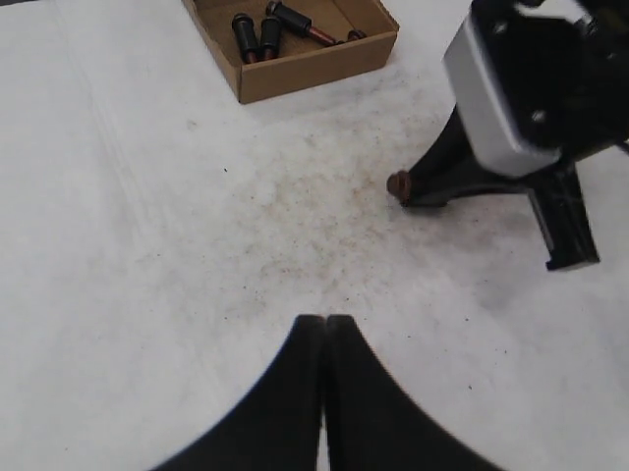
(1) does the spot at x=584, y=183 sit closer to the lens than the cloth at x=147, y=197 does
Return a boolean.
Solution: False
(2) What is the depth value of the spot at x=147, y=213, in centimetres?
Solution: 35.0 centimetres
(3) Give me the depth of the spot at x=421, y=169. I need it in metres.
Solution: 0.315 metres
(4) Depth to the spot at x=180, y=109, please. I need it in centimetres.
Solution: 40.6 centimetres
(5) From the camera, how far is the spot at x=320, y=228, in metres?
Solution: 0.365 metres
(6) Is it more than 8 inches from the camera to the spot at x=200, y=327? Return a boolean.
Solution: True
